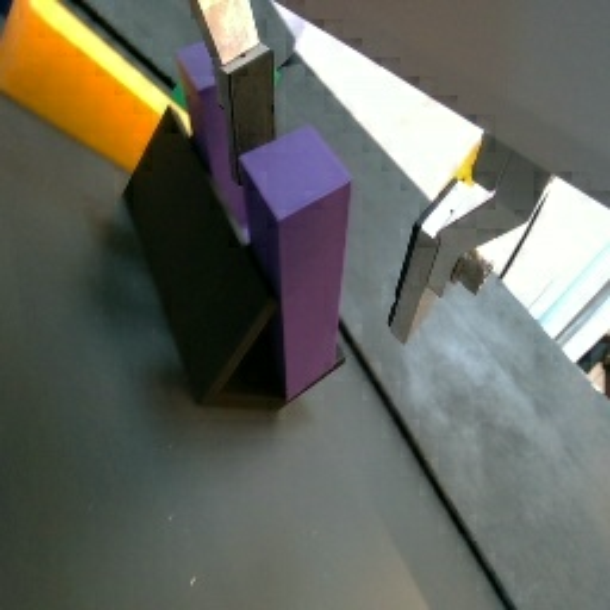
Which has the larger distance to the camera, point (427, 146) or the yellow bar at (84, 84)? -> point (427, 146)
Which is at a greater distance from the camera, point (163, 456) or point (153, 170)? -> point (153, 170)
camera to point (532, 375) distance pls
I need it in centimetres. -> 37 centimetres
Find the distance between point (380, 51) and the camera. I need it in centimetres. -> 7 centimetres
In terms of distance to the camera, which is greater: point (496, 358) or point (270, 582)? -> point (496, 358)
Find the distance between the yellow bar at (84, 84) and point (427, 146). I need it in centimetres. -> 70 centimetres
